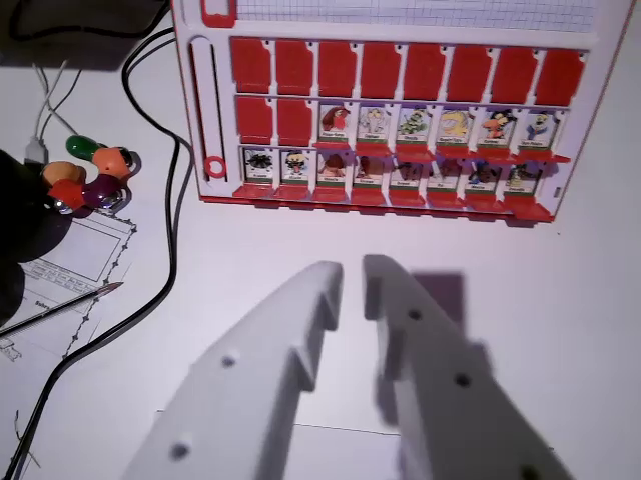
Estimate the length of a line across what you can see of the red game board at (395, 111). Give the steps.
Physical span ≈ 30.6 cm
Edge pixels: (187, 111), (595, 111)
Span in the image = 595 - 187 = 408 px
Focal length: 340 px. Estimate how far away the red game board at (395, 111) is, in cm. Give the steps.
Distance from the camera = focal length × physical span / span in the image = 340 × 30.6 / 408 = 25.5 cm
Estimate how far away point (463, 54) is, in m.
0.24
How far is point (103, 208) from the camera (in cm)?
31.2
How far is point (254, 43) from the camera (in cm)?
24.9
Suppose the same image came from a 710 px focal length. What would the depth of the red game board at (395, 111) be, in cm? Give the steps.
Distance from the camera = focal length × physical span / span in the image = 710 × 30.6 / 408 = 53.2 cm
